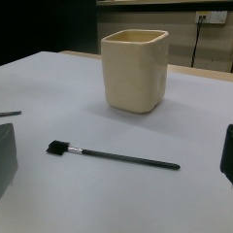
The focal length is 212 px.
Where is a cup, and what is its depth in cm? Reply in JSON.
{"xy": [134, 69], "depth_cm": 28.6}
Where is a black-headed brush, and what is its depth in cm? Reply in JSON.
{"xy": [112, 156], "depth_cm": 25.1}
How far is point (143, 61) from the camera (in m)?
0.278
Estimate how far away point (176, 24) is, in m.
1.388
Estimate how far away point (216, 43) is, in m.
1.314
